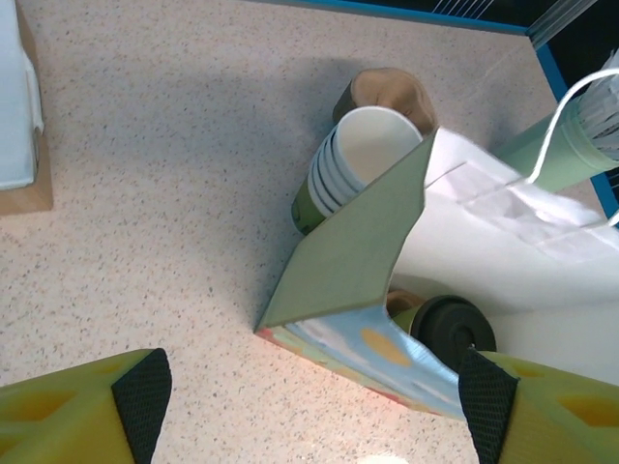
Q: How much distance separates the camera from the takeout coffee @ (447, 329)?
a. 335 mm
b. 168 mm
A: a
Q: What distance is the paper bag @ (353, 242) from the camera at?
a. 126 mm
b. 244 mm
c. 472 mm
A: b
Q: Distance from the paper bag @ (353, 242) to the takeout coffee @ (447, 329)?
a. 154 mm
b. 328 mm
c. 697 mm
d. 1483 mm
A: a
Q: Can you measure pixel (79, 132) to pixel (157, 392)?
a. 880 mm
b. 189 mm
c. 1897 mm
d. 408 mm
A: d
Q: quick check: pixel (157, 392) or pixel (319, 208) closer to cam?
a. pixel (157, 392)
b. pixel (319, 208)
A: a
